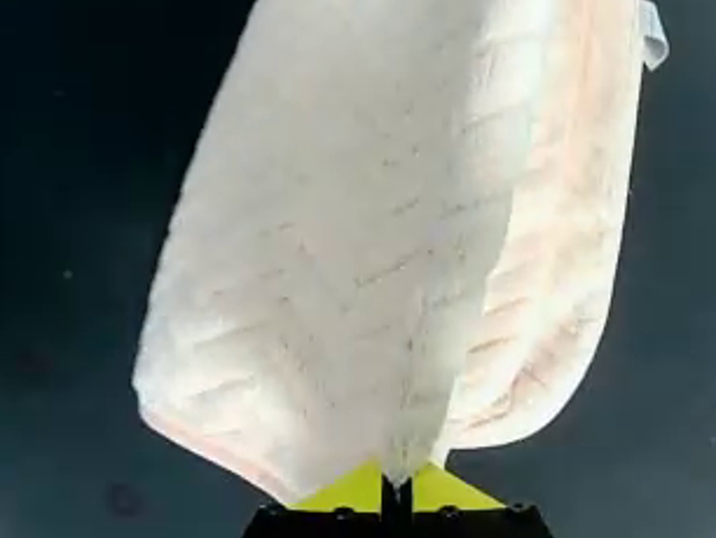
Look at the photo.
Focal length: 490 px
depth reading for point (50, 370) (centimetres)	21
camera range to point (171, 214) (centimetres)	22
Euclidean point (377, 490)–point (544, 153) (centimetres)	17
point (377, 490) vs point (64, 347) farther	point (64, 347)
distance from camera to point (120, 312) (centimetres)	22
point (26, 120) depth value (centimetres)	22
